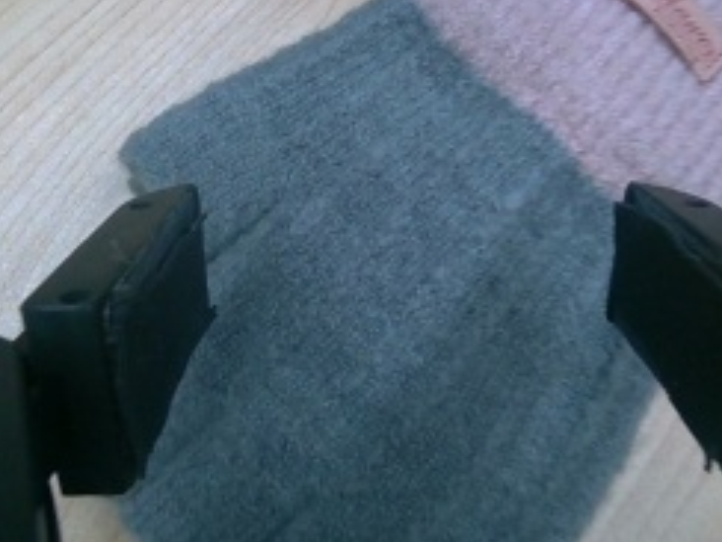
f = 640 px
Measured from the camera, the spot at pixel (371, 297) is 11 cm away.
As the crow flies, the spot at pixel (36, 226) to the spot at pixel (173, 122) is 4 cm.
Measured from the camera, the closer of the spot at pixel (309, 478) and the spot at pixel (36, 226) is the spot at pixel (309, 478).
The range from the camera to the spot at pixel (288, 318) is 11 cm.
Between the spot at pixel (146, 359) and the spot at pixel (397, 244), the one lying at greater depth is the spot at pixel (397, 244).
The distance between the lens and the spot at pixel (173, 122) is 12 cm.
